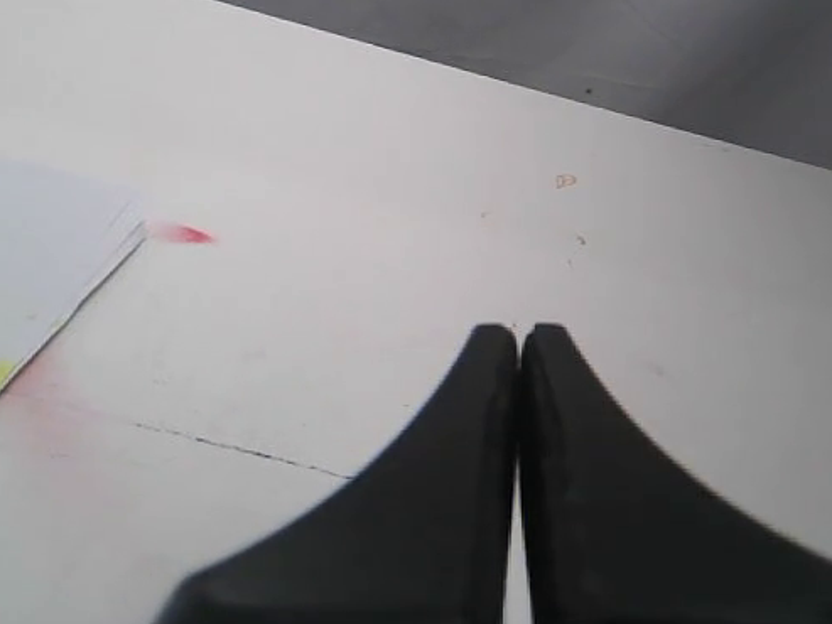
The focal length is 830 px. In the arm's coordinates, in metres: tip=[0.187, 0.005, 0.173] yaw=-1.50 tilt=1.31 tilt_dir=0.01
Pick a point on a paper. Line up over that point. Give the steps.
Paper: at (48, 230)
Where the gripper would land: below the image
Offset right in the image ≈ -0.181 m
Offset up in the image ≈ 0.249 m
Image right, in the arm's axes = (cos(yaw), sin(yaw)) = (cos(-1.50), sin(-1.50)) = (0.071, -0.997)
Image up, in the arm's axes = (-sin(yaw), cos(yaw)) = (0.997, 0.071)
Move = offset right * image right + offset up * image up = -0.181 * (0.071, -0.997) + 0.249 * (0.997, 0.071) = (0.235, 0.198) m
Target = tip + move = (0.187, 0.005) + (0.235, 0.198) = (0.422, 0.203) m
Distance to move = sqrt(0.235^2 + 0.198^2) = 0.307 m
Lined up already (within 0.02 m)? 0.307 >= 0.02, so no
